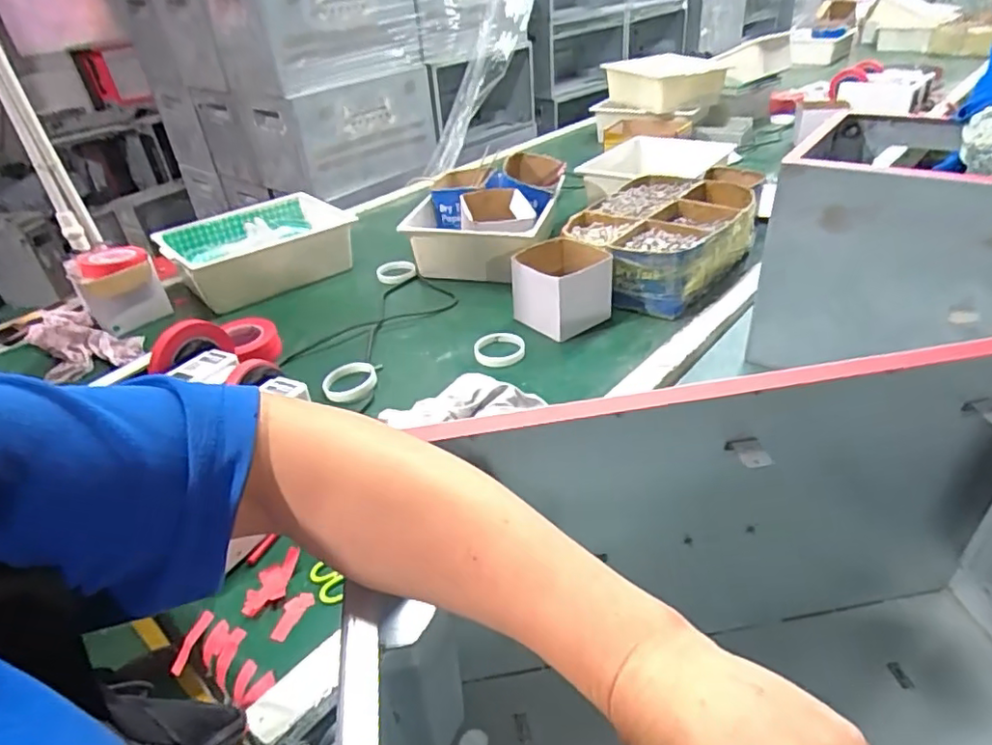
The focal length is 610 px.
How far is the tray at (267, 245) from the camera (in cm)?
131.8
